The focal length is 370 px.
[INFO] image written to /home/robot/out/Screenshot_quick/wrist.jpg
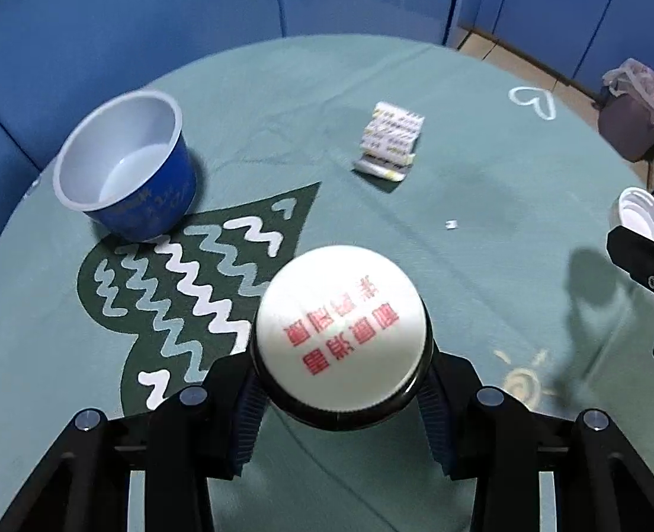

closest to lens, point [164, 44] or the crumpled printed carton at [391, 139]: the crumpled printed carton at [391, 139]
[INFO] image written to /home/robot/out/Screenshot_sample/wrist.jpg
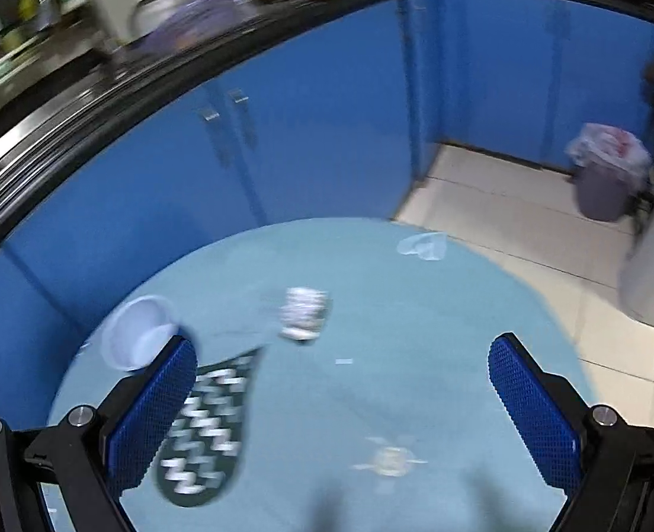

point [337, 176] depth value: 88 cm
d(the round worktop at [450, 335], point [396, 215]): 103 cm
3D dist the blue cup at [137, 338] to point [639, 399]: 113 cm
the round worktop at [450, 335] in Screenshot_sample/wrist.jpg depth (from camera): 31 cm
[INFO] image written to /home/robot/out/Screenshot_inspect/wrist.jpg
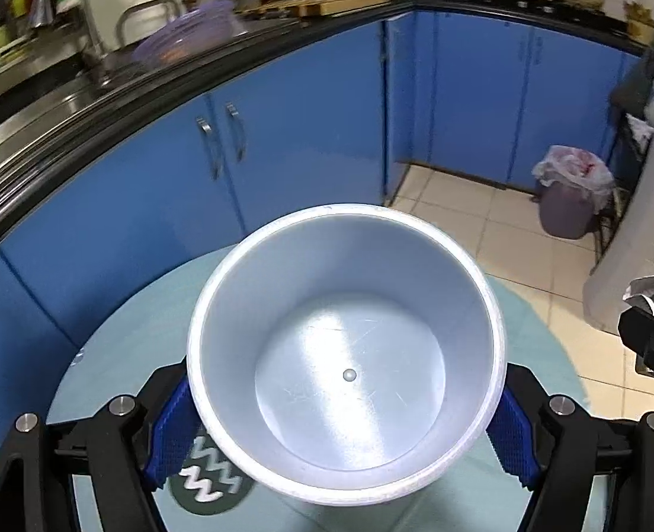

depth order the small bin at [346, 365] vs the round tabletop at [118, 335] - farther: the round tabletop
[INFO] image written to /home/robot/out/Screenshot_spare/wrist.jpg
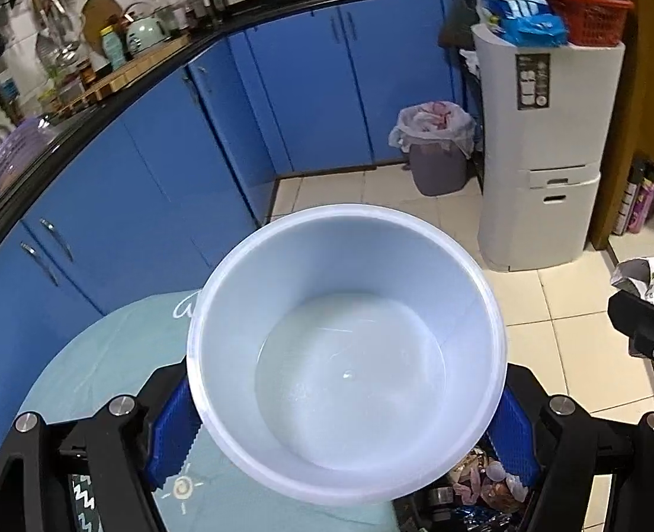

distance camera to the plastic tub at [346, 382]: 12 cm
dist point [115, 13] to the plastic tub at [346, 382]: 184 cm
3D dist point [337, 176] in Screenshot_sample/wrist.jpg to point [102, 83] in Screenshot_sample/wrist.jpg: 64 cm
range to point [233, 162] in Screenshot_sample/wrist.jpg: 58 cm
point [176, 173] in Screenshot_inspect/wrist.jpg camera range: 50 cm
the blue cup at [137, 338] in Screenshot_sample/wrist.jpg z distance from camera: 35 cm
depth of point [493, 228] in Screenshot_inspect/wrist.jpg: 133 cm
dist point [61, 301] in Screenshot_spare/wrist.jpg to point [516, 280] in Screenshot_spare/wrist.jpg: 119 cm
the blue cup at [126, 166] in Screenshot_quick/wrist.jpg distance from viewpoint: 22 cm
